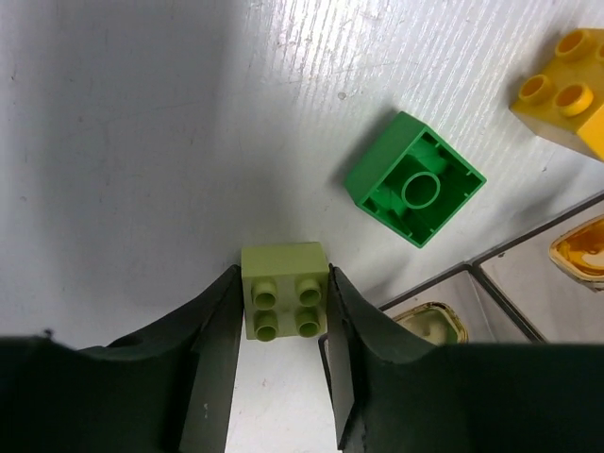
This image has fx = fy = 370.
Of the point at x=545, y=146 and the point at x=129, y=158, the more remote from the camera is the point at x=545, y=146.
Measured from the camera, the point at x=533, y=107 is 12.2 centimetres away.
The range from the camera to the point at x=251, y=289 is 13.3 centimetres.
